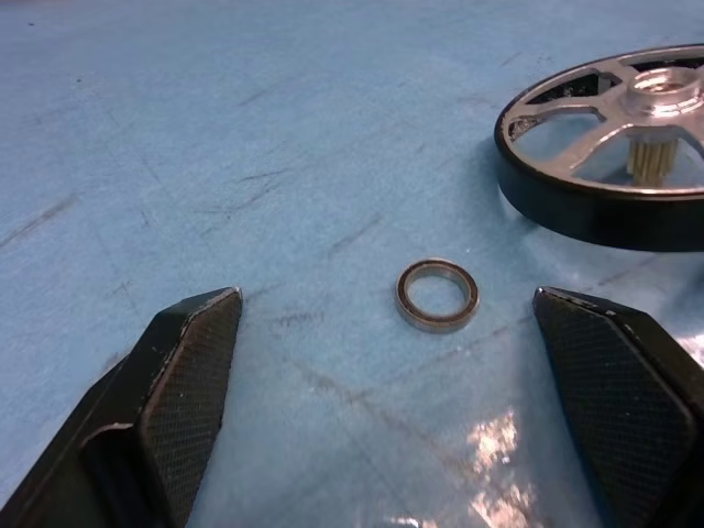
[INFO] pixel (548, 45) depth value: 199 mm
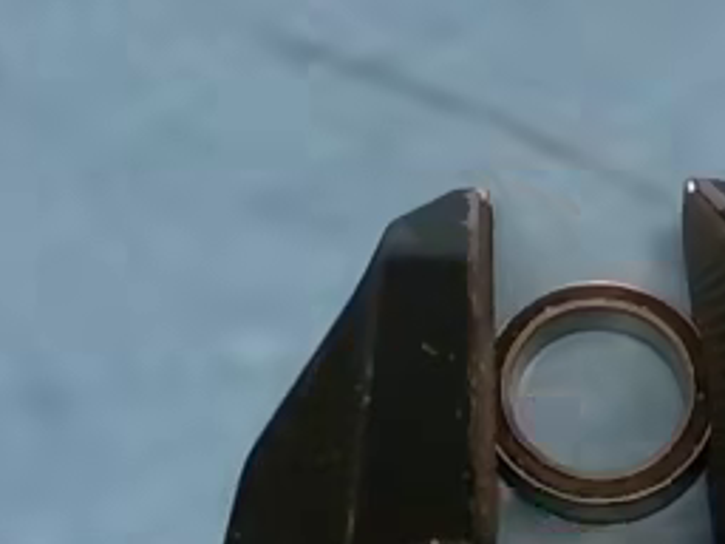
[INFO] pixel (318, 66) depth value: 123 mm
